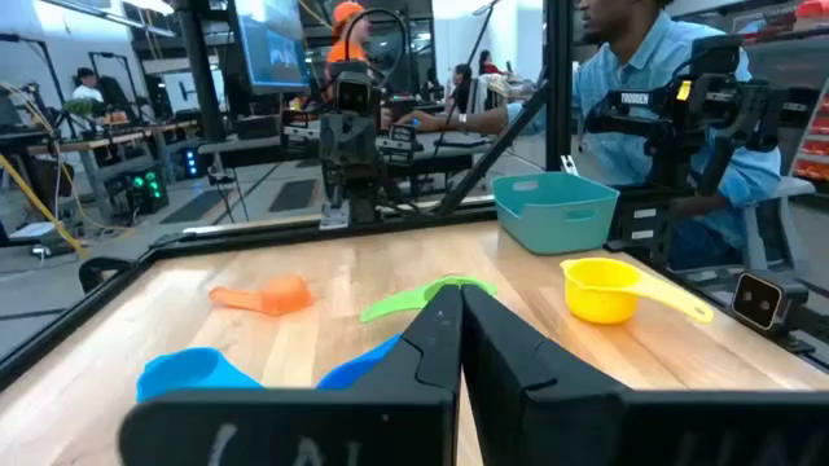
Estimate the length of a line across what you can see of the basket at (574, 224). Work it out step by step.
Physical size ~ 18.3 cm
Edges: (498, 218), (614, 206)
Apparent size = sqrt((614 - 498)**2 + (218 - 206)**2) = 117 px
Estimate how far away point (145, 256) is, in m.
0.691
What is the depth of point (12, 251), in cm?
367.5
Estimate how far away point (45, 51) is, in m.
4.123
